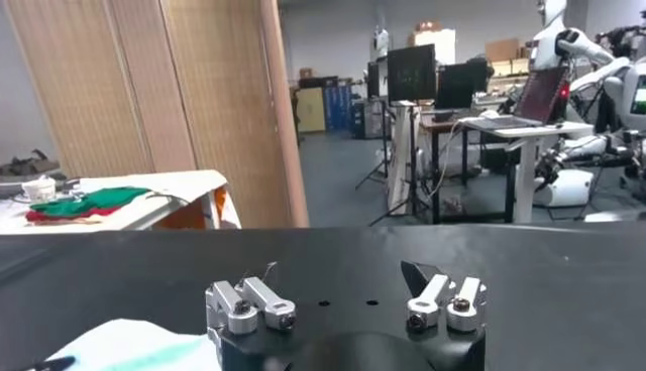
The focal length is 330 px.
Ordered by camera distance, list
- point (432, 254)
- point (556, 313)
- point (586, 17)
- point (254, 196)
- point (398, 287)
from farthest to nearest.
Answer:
1. point (586, 17)
2. point (254, 196)
3. point (432, 254)
4. point (398, 287)
5. point (556, 313)

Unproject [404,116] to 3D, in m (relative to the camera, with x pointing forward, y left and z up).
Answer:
(2.395, -0.572, 0.535)

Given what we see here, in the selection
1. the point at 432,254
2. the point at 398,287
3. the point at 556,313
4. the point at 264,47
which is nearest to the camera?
the point at 556,313

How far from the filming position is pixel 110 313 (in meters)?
0.46

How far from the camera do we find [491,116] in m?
1.82

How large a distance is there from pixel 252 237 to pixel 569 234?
1.798 feet

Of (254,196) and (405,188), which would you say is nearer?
(254,196)

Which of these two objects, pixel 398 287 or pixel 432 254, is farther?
pixel 432 254

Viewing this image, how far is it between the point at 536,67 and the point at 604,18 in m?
5.34

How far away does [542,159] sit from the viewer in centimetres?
174.3

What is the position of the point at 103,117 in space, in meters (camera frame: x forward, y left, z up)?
(2.053, 1.382, 0.457)

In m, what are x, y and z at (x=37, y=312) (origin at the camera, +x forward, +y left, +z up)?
(0.484, 0.422, -0.179)

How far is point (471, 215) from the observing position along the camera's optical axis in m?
2.48

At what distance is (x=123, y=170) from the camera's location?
7.170ft

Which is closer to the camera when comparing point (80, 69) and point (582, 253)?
point (582, 253)

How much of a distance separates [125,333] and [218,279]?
0.16 meters

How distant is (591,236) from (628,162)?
3.109 ft

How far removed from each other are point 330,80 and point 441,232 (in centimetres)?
650.9

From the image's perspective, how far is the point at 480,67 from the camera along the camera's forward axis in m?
3.55

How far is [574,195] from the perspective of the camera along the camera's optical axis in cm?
240.8

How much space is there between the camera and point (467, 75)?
3.50 meters

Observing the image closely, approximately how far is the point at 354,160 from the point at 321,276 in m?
4.28

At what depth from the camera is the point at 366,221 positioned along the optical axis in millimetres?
2714
